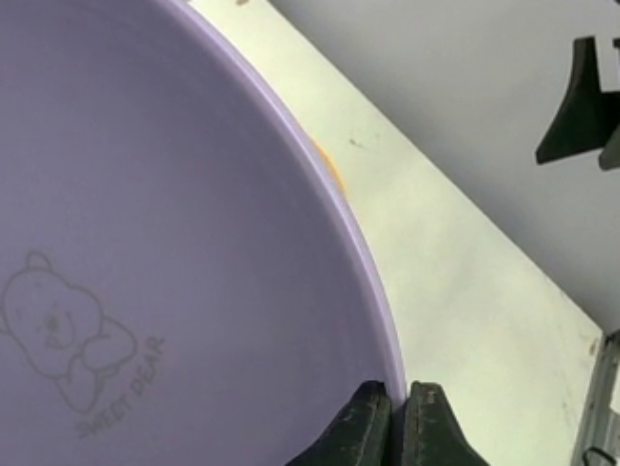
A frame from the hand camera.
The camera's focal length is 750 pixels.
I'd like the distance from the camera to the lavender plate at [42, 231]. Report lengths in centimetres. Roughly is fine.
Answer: 21 centimetres
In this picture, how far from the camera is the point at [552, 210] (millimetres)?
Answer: 1034 millimetres
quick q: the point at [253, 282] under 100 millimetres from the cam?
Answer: no
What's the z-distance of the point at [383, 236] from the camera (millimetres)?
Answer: 875 millimetres
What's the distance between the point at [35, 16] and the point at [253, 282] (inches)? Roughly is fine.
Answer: 3 inches
